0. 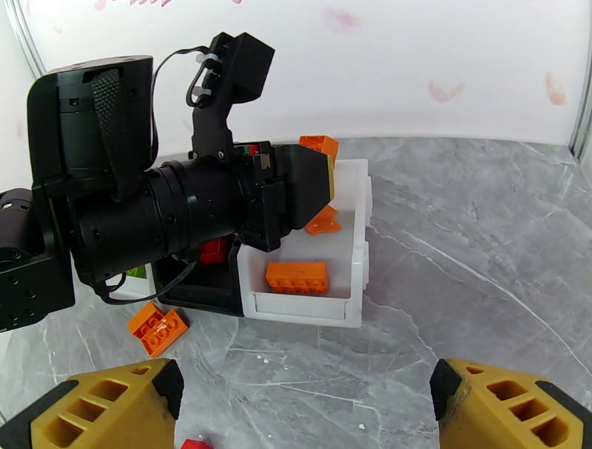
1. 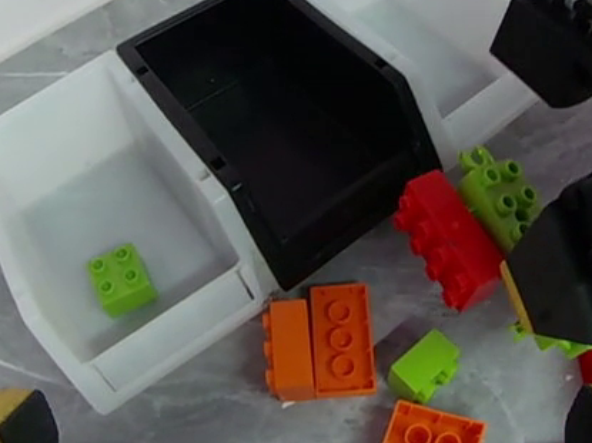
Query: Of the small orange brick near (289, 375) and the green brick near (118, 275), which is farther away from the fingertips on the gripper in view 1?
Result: the green brick
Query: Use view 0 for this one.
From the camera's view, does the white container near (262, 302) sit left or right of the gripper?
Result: left
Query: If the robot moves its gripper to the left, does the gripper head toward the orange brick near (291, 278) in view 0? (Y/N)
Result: Y
